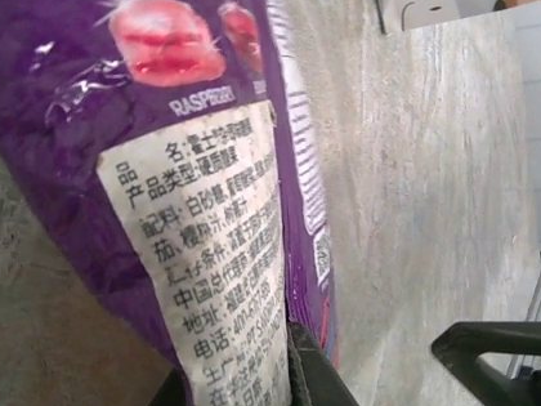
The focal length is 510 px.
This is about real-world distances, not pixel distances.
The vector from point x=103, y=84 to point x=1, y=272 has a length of seven centimetres.
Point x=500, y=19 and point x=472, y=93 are thirteen centimetres apart.
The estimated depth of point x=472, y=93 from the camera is thirty-nine centimetres.
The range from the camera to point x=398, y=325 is twenty-seven centimetres.
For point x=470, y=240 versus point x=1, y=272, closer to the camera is point x=1, y=272.
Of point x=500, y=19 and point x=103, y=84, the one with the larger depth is point x=500, y=19.
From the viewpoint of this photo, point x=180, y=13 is six centimetres away.
